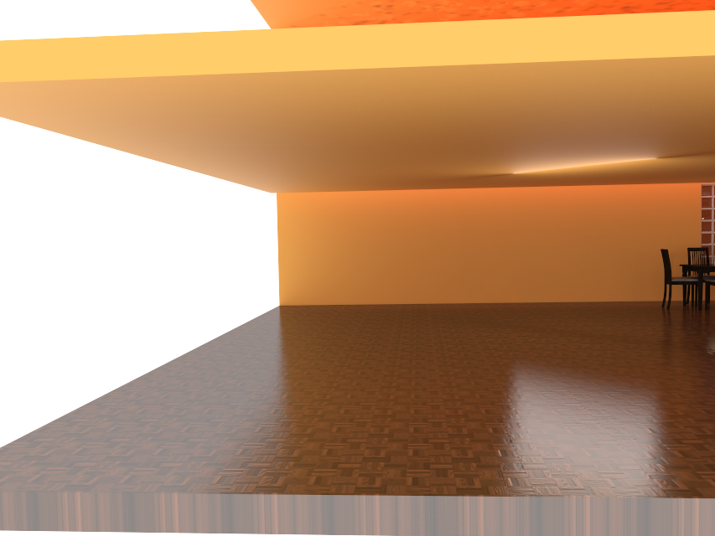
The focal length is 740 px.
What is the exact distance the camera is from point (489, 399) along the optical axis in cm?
471

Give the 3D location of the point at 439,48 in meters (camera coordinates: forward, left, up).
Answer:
(2.91, -0.32, 0.86)

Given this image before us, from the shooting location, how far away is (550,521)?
2.96 metres

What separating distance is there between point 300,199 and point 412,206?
1724mm

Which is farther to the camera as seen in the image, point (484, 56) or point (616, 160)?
point (616, 160)

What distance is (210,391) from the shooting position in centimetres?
514

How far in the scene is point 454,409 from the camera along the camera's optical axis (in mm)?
4476

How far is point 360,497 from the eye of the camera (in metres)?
3.02

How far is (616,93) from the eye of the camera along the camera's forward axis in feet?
11.7

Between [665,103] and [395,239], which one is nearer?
[665,103]

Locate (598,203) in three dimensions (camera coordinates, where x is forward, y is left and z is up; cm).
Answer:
(1107, -359, 95)

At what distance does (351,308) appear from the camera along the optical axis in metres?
10.8

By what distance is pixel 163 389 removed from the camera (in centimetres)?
522

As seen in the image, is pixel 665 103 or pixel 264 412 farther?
pixel 264 412

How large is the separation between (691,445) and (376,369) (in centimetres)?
267

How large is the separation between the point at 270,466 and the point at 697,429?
2260mm

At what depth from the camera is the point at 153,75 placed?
3.01 metres

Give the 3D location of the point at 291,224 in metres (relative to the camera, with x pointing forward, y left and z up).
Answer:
(11.47, 1.02, 0.66)

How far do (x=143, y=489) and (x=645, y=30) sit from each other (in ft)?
8.99

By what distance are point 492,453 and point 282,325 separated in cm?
559

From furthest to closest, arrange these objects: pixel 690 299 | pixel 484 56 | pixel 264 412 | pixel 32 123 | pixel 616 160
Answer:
pixel 690 299
pixel 616 160
pixel 264 412
pixel 32 123
pixel 484 56

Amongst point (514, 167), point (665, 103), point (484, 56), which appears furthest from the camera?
point (514, 167)

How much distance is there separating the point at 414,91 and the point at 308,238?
26.6ft
